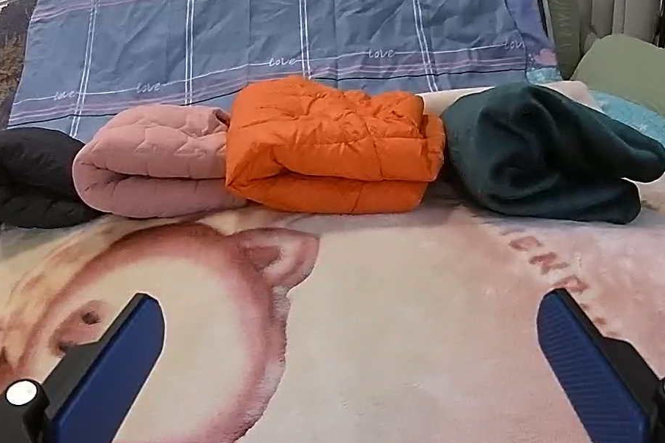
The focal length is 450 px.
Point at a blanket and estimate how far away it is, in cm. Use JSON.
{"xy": [434, 423], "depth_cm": 25.4}
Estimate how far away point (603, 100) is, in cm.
87.7
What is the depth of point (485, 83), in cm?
109.2
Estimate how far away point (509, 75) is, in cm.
110.2
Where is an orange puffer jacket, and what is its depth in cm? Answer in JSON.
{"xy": [335, 149], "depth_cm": 45.6}
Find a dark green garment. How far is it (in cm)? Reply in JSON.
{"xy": [548, 156], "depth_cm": 45.6}
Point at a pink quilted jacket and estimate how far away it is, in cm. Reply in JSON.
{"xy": [156, 163], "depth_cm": 47.5}
